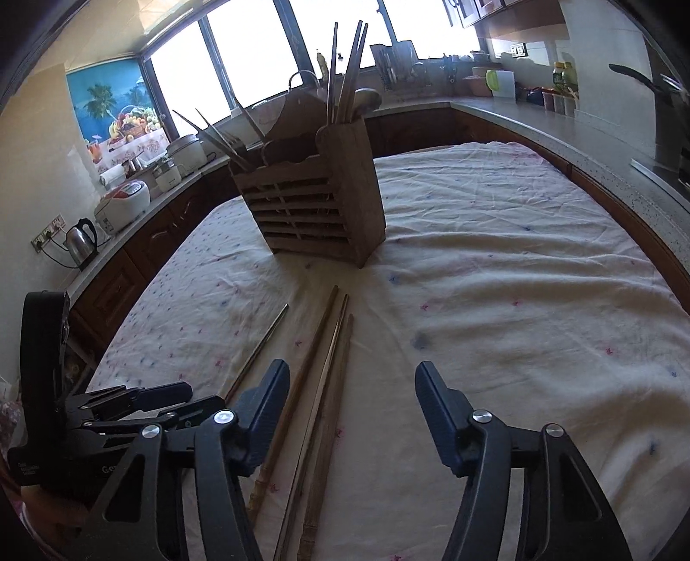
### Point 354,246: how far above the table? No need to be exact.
Its height is 2 centimeters.

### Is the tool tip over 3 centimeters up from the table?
Yes.

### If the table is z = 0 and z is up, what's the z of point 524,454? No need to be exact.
It's 7 centimeters up.

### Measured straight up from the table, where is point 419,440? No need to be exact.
It's 0 centimeters up.

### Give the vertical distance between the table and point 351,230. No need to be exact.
Its height is 4 centimeters.

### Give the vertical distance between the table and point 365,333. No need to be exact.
Its height is 0 centimeters.

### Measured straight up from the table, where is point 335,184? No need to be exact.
Its height is 9 centimeters.

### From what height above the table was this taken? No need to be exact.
The camera is at 16 centimeters.

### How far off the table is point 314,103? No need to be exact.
Its height is 16 centimeters.

